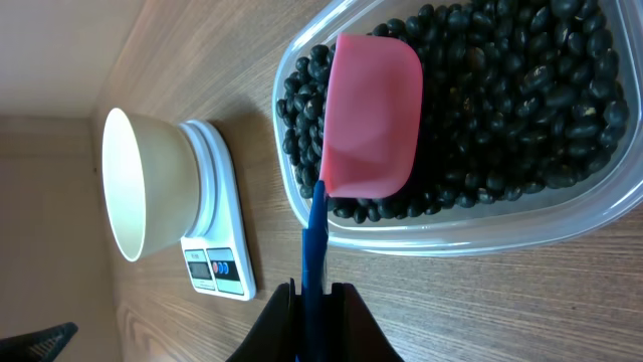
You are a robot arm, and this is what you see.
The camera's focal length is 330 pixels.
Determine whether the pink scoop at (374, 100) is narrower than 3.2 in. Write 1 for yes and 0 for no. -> 1
